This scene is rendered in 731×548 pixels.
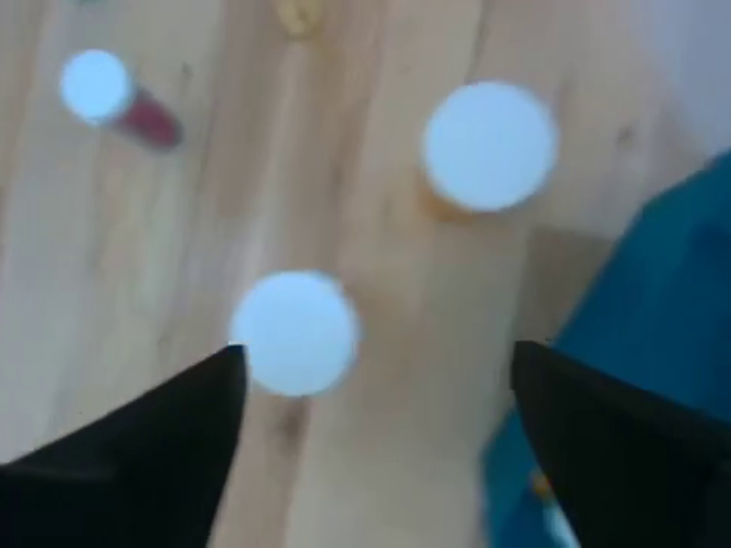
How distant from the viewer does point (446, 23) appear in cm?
24.4

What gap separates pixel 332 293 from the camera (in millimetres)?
172

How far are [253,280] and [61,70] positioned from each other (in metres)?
0.148

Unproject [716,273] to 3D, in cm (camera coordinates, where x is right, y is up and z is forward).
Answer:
(16.4, 0.0, 24.2)

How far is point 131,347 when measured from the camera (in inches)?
9.51

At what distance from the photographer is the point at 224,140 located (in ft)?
0.796

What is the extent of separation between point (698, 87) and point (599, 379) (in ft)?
0.733

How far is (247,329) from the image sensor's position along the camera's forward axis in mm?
175

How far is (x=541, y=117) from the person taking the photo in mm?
175

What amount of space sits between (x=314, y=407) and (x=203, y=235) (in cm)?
10.2

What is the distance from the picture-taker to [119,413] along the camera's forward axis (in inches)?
2.76

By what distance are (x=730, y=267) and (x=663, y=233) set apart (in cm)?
7.0

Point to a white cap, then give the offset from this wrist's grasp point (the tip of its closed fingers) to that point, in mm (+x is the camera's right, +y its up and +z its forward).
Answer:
(294, 331), offset (-27, 0, 63)

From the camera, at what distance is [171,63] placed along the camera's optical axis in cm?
24.3

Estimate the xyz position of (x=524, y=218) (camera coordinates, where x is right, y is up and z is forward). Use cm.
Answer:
(7.6, 2.7, 24.2)
